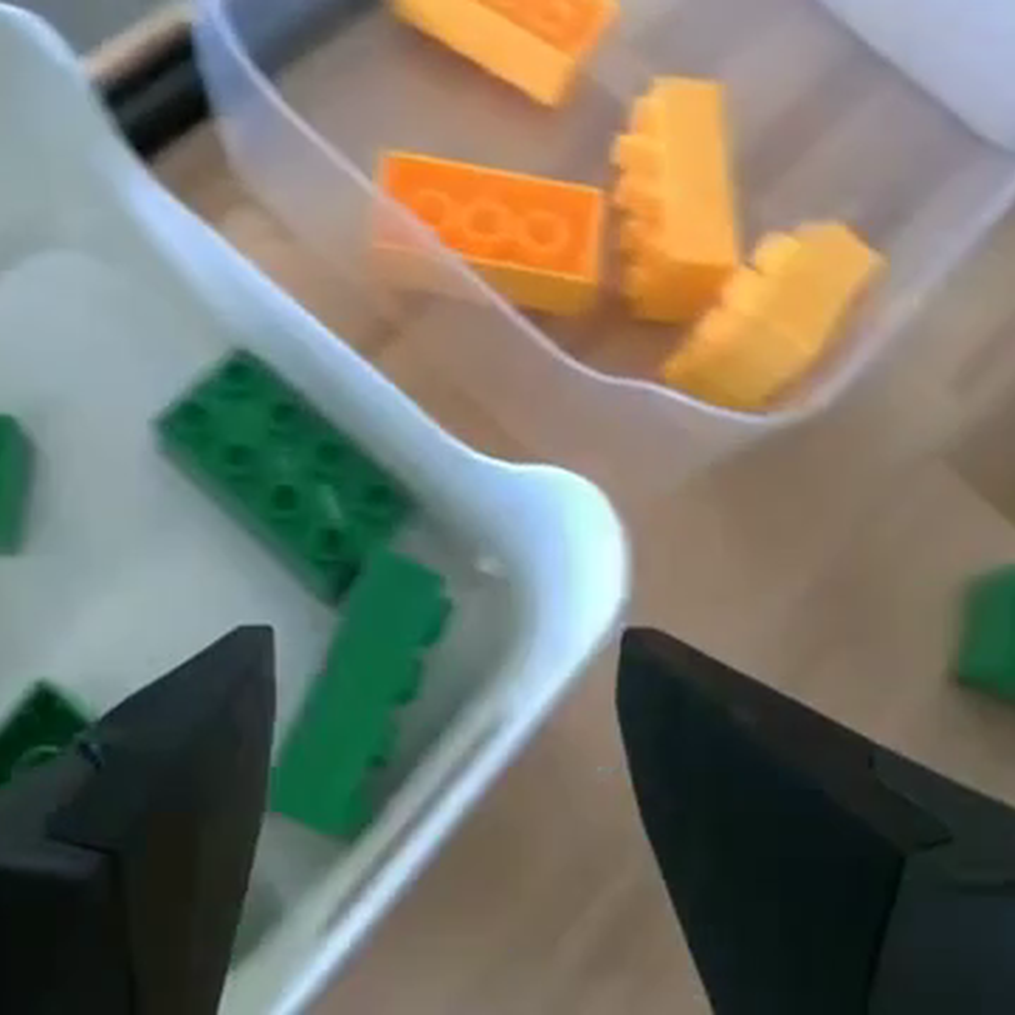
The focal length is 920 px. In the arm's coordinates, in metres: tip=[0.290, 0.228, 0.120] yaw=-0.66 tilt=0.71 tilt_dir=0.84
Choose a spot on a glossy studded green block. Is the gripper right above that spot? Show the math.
Glossy studded green block: at (393, 616)
Spot straight below the gripper: (395, 759)
Offset right in the image: about -0.001 m
Offset up in the image: about 0.032 m
Image right, in the arm's axes = (cos(yaw), sin(yaw)) = (cos(-0.66), sin(-0.66)) = (0.790, -0.613)
Image up, in the arm's axes = (-sin(yaw), cos(yaw)) = (0.613, 0.790)
Move = offset right * image right + offset up * image up = -0.001 * (0.790, -0.613) + 0.032 * (0.613, 0.790) = (0.019, 0.026) m
New position = tip + move = (0.290, 0.228) + (0.019, 0.026) = (0.309, 0.254) m
Distance to move = sqrt(0.019^2 + 0.026^2) = 0.032 m
Lined up (within 0.02 m)? 0.032 >= 0.02, so no
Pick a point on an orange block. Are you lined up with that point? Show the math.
Orange block: at (545, 52)
Spot straight below the gripper: (395, 759)
Offset right in the image: about 0.048 m
Offset up in the image: about 0.214 m
Image right, in the arm's axes = (cos(yaw), sin(yaw)) = (cos(-0.66), sin(-0.66)) = (0.790, -0.613)
Image up, in the arm's axes = (-sin(yaw), cos(yaw)) = (0.613, 0.790)
Move = offset right * image right + offset up * image up = 0.048 * (0.790, -0.613) + 0.214 * (0.613, 0.790) = (0.169, 0.140) m
New position = tip + move = (0.290, 0.228) + (0.169, 0.140) = (0.459, 0.368) m
Distance to move = sqrt(0.169^2 + 0.140^2) = 0.219 m
Lined up (within 0.02 m)? 0.219 >= 0.02, so no
